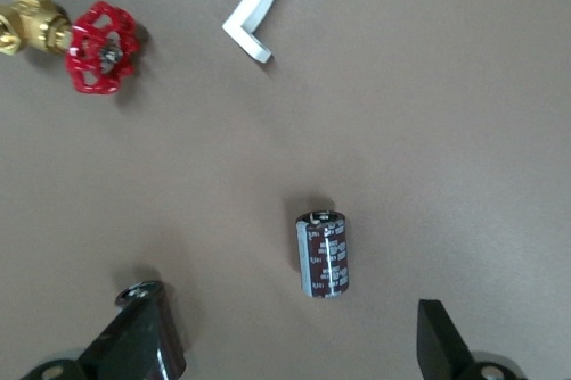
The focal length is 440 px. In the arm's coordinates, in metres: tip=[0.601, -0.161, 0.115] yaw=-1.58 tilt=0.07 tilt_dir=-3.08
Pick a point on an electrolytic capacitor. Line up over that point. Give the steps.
Electrolytic capacitor: pixel (319, 230)
Going straight down, the gripper lands at: (296, 234)
Gap right in the picture ≈ 0.013 m
Gap up in the picture ≈ 0.003 m
Picture right, in the arm's axes = (cos(yaw), sin(yaw)) = (cos(-1.58), sin(-1.58)) = (-0.009, -1.000)
Picture up, in the arm's axes = (-sin(yaw), cos(yaw)) = (1.000, -0.009)
Move = gap right * picture right + gap up * picture up = 0.013 * (-0.009, -1.000) + 0.003 * (1.000, -0.009) = (0.003, -0.013) m
New position = tip + move = (0.601, -0.161) + (0.003, -0.013) = (0.604, -0.174) m
Distance to move = sqrt(0.003^2 + (-0.013)^2) = 0.013 m
Lined up already (within 0.02 m)? 0.013 < 0.02, so yes
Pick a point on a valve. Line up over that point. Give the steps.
Valve: pixel (99, 43)
Going straight down, the gripper lands at: (296, 234)
Gap right in the picture ≈ -0.098 m
Gap up in the picture ≈ 0.111 m
Picture right, in the arm's axes = (cos(yaw), sin(yaw)) = (cos(-1.58), sin(-1.58)) = (-0.009, -1.000)
Picture up, in the arm's axes = (-sin(yaw), cos(yaw)) = (1.000, -0.009)
Move = gap right * picture right + gap up * picture up = -0.098 * (-0.009, -1.000) + 0.111 * (1.000, -0.009) = (0.112, 0.097) m
New position = tip + move = (0.601, -0.161) + (0.112, 0.097) = (0.713, -0.064) m
Distance to move = sqrt(0.112^2 + 0.097^2) = 0.148 m
Lined up already (within 0.02 m)? 0.148 >= 0.02, so no
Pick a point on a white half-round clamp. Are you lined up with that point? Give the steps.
White half-round clamp: pixel (257, 2)
Going straight down, the gripper lands at: (296, 234)
Gap right in the picture ≈ -0.018 m
Gap up in the picture ≈ 0.133 m
Picture right, in the arm's axes = (cos(yaw), sin(yaw)) = (cos(-1.58), sin(-1.58)) = (-0.009, -1.000)
Picture up, in the arm's axes = (-sin(yaw), cos(yaw)) = (1.000, -0.009)
Move = gap right * picture right + gap up * picture up = -0.018 * (-0.009, -1.000) + 0.133 * (1.000, -0.009) = (0.133, 0.017) m
New position = tip + move = (0.601, -0.161) + (0.133, 0.017) = (0.734, -0.144) m
Distance to move = sqrt(0.133^2 + 0.017^2) = 0.134 m
Lined up (within 0.02 m)? 0.134 >= 0.02, so no
